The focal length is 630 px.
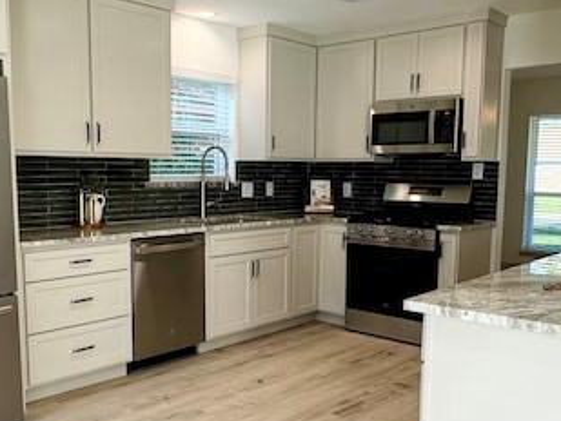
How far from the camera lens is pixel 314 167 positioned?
576 cm

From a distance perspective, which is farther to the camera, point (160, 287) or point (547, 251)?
point (547, 251)

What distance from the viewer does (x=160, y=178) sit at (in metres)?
4.53

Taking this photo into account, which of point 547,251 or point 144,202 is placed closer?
point 144,202

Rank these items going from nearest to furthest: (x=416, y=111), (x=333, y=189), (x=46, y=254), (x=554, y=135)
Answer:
(x=46, y=254) → (x=416, y=111) → (x=333, y=189) → (x=554, y=135)

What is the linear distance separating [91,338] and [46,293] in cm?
41

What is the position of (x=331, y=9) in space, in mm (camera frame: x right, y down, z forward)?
(345, -1379, 4429)

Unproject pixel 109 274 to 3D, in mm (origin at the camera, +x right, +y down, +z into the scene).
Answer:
(-991, 376, 3571)

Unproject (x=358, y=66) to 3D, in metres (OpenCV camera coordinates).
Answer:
(0.61, -1.14, 5.08)

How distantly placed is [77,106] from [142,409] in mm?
1757

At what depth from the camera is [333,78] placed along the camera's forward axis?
5241mm

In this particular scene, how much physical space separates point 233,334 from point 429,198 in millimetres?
1892

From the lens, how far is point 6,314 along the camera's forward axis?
287cm

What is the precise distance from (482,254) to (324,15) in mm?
2090

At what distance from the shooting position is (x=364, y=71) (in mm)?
5043

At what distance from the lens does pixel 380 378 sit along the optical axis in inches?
149

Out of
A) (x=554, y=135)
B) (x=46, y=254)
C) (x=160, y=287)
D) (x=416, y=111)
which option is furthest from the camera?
(x=554, y=135)

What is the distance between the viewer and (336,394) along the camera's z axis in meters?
3.51

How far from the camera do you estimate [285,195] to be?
5623mm

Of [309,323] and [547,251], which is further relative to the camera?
[547,251]

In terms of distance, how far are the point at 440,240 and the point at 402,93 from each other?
3.93ft

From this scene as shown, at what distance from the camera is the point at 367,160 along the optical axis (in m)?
5.13

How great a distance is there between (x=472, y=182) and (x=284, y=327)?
1.84 metres
